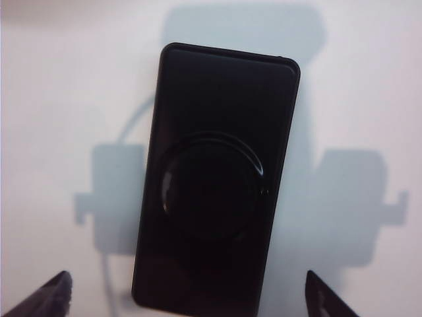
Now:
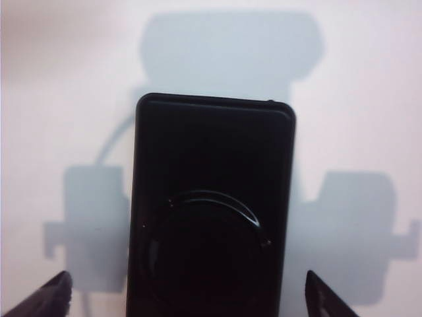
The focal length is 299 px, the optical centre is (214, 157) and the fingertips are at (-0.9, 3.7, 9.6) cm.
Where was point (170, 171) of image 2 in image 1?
[185, 113]
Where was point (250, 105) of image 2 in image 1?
[261, 59]
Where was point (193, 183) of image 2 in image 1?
[205, 125]
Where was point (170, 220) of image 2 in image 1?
[182, 156]
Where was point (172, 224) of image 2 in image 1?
[184, 160]
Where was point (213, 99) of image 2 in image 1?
[228, 51]
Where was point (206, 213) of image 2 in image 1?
[215, 152]
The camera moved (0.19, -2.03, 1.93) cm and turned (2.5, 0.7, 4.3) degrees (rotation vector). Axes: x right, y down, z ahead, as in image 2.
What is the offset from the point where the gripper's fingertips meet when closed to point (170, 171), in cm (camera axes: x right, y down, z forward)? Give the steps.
Same point in image 1: (185, 113)
Lens distortion: small
Without the rotation = (185, 113) rotated by (-2.5, -0.7, -4.3) degrees = (179, 129)
Disparity in y = 129 − 171 = -42 px
Pixels from centre = 129 − 157 = -28 px
Depth = (focal length × move down − pixels from centre × move ahead) / disparity = (299 × (-2.03) − (-28) × 1.93) / (-42) = (-606.97 − (-54.04)) / (-42) = -552.93 / (-42) = 13.2 cm
Right of the camera = (x − centre x) × depth / focal length = (170 − 214) × 13.2 / 299 = -1.9 cm
Down from the camera = (y − centre y) × depth / focal length = (171 − 157) × 13.2 / 299 = 0.6 cm
From the fingertips = (right, down, depth) − fingertips = (-1.9, 0.6, 13.2) − (-0.9, 3.7, 9.6) = (-1.0, -3.1, 3.6) cm
Would closing now pinch that exact spot? no
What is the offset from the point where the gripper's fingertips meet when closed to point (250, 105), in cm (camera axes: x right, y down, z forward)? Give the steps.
Same point in image 1: (261, 59)
Lens distortion: small
Without the rotation = (261, 59) rotated by (-2.5, -0.7, -4.3) degrees = (250, 70)
Disparity in y = 70 − 105 = -35 px
Pixels from centre = 70 − 157 = -87 px
Depth = (focal length × move down − pixels from centre × move ahead) / disparity = (299 × (-2.03) − (-87) × 1.93) / (-35) = (-606.97 − (-167.91)) / (-35) = -439.06 / (-35) = 12.5 cm
Right of the camera = (x − centre x) × depth / focal length = (250 − 214) × 12.5 / 299 = 1.5 cm
Down from the camera = (y − centre y) × depth / focal length = (105 − 157) × 12.5 / 299 = -2.2 cm
From the fingertips = (right, down, depth) − fingertips = (1.5, -2.2, 12.5) − (-0.9, 3.7, 9.6) = (2.4, -5.9, 2.9) cm
Would closing now pinch that exact spot? no
